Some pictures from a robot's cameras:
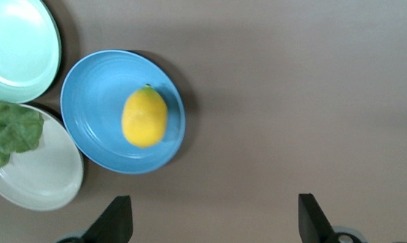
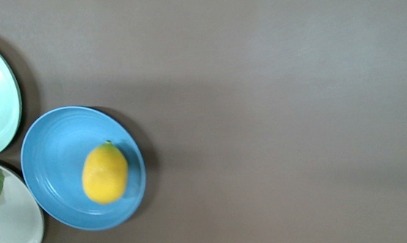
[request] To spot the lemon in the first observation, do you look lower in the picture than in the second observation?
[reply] No.
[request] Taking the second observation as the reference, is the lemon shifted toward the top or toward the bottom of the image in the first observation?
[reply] Toward the top.
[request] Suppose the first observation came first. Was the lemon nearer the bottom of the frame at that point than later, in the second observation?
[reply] No.
